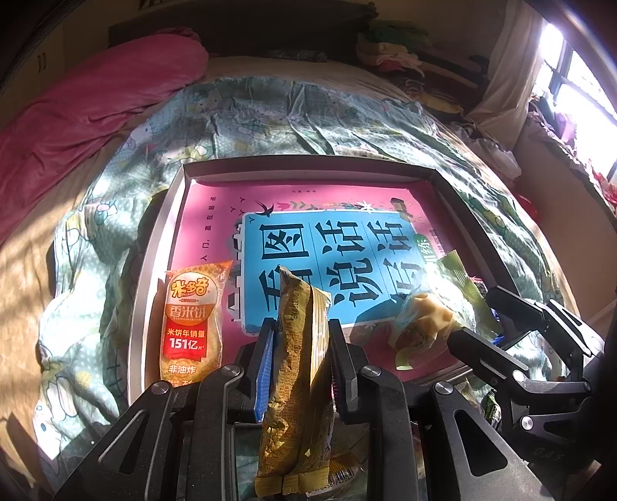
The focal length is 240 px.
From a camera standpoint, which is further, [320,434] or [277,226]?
[277,226]

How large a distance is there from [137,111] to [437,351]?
2.435ft

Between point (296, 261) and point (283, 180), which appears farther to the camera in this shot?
point (283, 180)

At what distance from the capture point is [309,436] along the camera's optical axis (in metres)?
0.080

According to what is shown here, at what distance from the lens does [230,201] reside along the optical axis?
0.709 feet

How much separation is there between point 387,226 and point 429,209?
0.072 meters

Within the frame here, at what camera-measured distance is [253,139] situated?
30.7 cm

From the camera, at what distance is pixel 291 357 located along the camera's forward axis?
0.315 ft

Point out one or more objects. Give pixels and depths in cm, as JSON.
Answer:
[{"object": "yellow-brown snack packet", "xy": [297, 365], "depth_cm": 9.4}, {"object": "dark tray", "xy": [308, 165], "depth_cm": 23.8}, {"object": "orange rice-cracker packet", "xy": [191, 328], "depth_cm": 12.2}]

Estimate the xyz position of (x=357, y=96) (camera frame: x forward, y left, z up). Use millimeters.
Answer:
(460, -130, 405)

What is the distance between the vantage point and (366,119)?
410 mm

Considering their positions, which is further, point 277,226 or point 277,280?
point 277,226

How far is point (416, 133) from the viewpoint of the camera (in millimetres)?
437

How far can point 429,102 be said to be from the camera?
1.110m

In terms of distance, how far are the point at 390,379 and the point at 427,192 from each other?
255 mm

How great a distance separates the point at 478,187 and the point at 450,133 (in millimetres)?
351

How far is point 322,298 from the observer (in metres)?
0.108

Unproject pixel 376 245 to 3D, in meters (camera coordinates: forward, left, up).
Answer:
(0.203, -0.064, 0.017)
